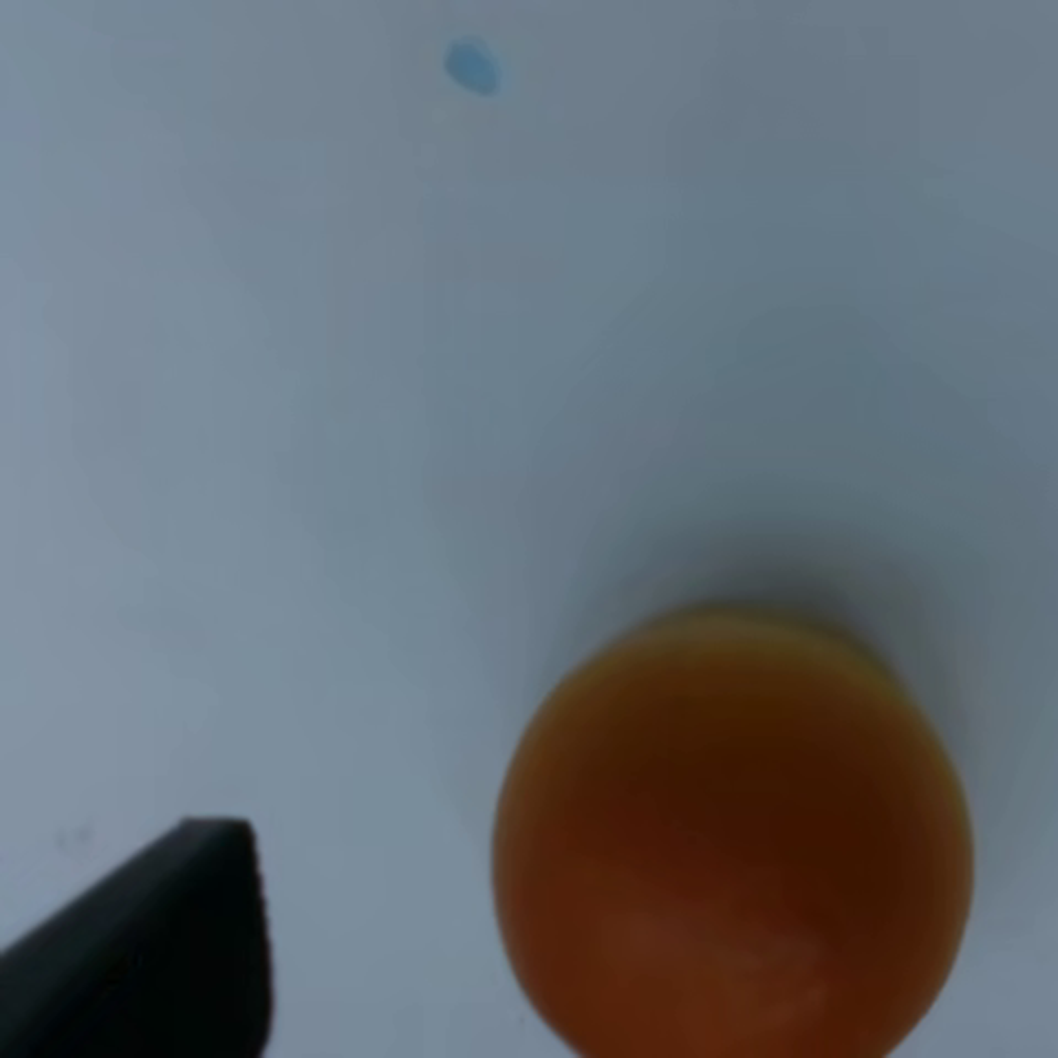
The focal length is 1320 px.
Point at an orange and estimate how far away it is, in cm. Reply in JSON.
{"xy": [732, 825], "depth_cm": 16.7}
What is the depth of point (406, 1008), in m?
0.23
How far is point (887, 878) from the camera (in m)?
0.17
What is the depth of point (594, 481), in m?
0.21
